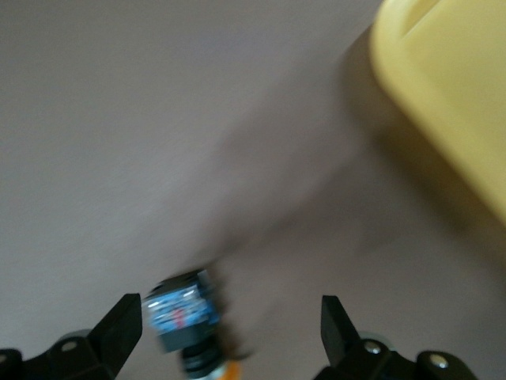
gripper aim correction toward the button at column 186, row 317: 3.1 centimeters left; 2.0 centimeters down
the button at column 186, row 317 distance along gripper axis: 2.1 centimeters
